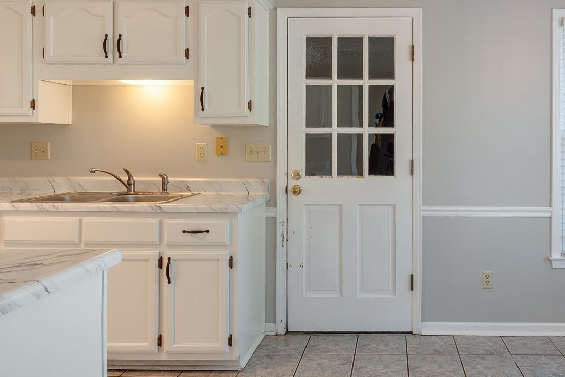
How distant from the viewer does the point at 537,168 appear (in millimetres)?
2979

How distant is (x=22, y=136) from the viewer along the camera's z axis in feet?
11.5

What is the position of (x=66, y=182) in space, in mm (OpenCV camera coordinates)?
(-1320, -56, 3431)

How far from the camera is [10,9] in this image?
313 centimetres

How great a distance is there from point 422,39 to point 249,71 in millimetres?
1124

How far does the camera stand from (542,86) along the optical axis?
2.92 meters

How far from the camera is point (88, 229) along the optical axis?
285cm

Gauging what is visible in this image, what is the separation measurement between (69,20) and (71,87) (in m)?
0.49

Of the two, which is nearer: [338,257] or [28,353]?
[28,353]

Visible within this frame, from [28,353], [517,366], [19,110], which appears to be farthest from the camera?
[19,110]

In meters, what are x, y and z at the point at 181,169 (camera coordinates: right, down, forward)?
(-0.62, -0.14, 3.34)

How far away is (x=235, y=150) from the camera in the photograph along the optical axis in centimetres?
329

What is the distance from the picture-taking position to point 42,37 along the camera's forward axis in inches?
122

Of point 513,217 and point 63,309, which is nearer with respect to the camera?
point 63,309

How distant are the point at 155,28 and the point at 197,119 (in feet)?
1.90

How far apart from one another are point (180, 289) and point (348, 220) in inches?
42.3

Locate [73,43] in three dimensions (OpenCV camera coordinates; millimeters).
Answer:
(-1180, -852, 3074)

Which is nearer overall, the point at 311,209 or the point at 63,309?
the point at 63,309

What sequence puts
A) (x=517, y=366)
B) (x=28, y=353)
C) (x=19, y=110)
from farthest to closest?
(x=19, y=110) > (x=517, y=366) > (x=28, y=353)

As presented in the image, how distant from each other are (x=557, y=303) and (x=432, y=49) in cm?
184

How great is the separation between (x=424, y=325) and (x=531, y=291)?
73cm

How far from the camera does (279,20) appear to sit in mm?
3178

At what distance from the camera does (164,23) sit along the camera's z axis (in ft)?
9.78
